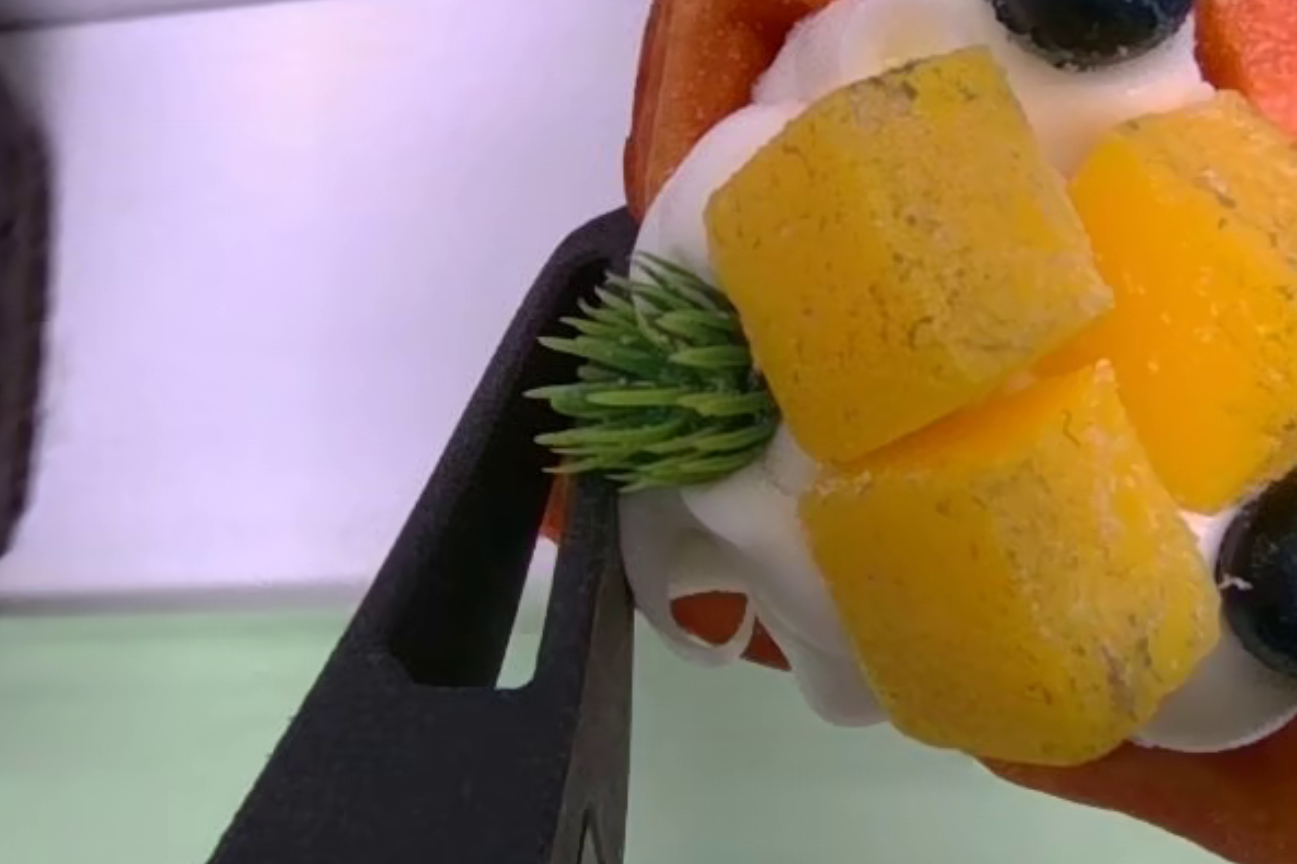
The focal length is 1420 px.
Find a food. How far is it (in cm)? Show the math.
Position in the image: (1002, 539)
Endpoints: (950, 419), (1094, 754)
Span in pixels = √((1094 − 950)² + (754 − 419)²) = 365 px
Actual span ≈ 2.3 cm
Distance = focal length × actual span / span in pixels = 1420 × 2.3 / 365 = 8.9 cm
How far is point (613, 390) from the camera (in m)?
0.099
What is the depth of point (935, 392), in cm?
8.5
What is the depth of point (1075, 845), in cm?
30.2
